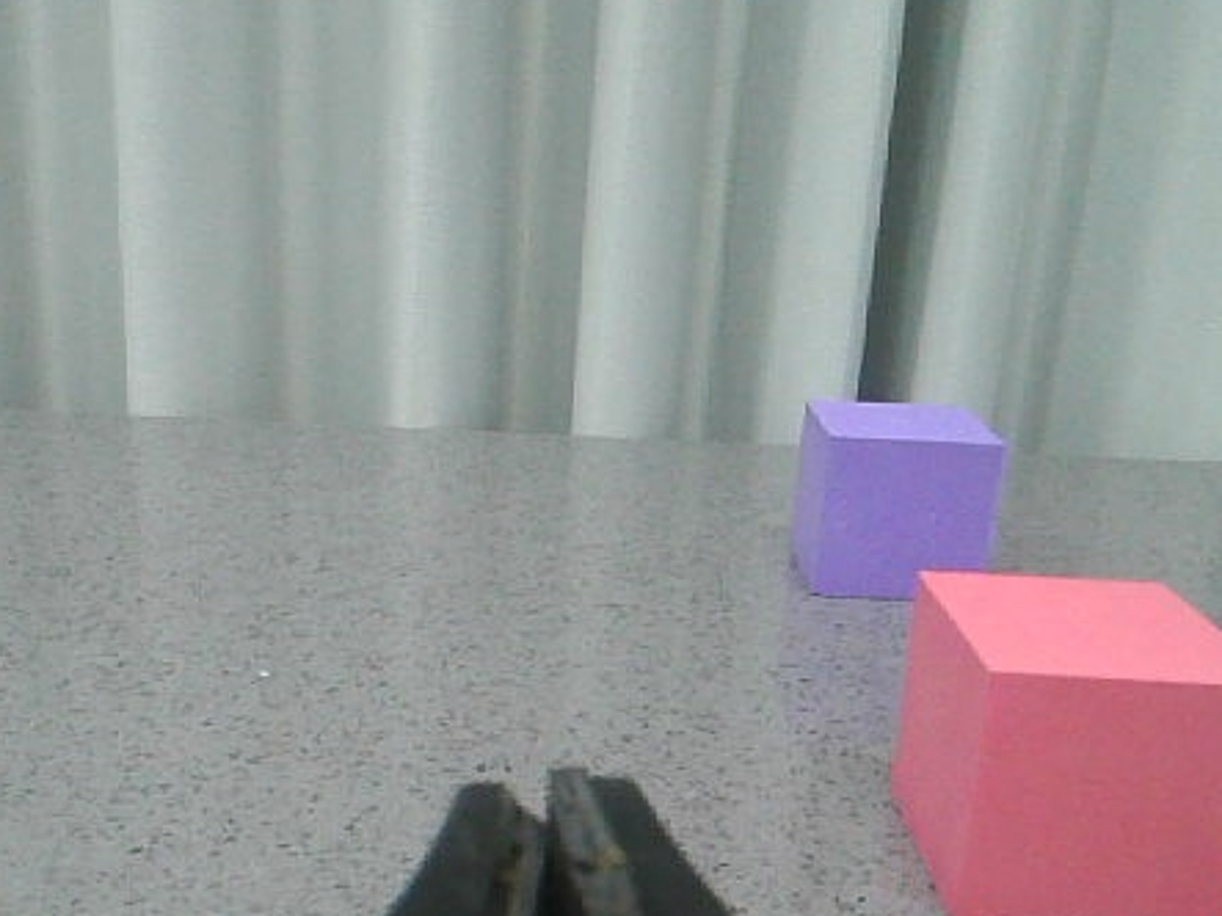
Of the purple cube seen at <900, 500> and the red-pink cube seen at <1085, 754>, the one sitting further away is the purple cube.
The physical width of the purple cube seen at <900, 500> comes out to 7 cm.
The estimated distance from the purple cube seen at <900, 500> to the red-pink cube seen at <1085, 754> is 20 cm.
